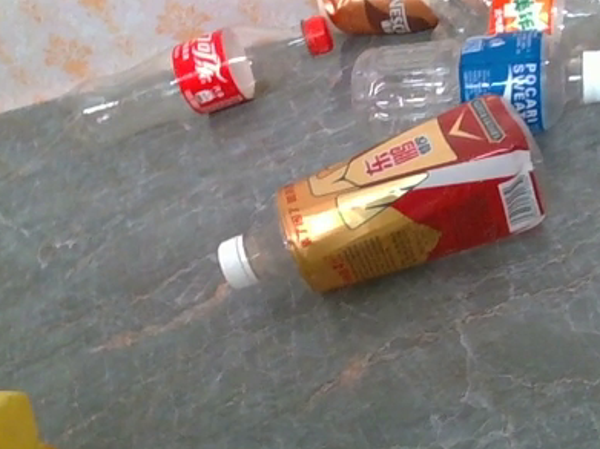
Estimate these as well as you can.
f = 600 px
How far do you reckon the point at (582,127) is from the point at (32,307)? Give it in metres. Number only.
Answer: 0.405
What's the depth of the point at (75,46) in this frame? Give it in metres. Number only.
Answer: 0.623
hey which is further back, the point at (582,127) or the point at (264,215)
Answer: point at (264,215)
Report the depth value at the point at (332,405). Give it in metres. Number only.
Answer: 0.317
So how far away from us is the point at (318,345) in this picture? Give it in metres. Number only.
Answer: 0.343
0.2 m — is the point at (32,307) closer than that to the camera?
Answer: No
How far back from the lens is the point at (418,374)? Give it in metres. Number only.
Answer: 0.309
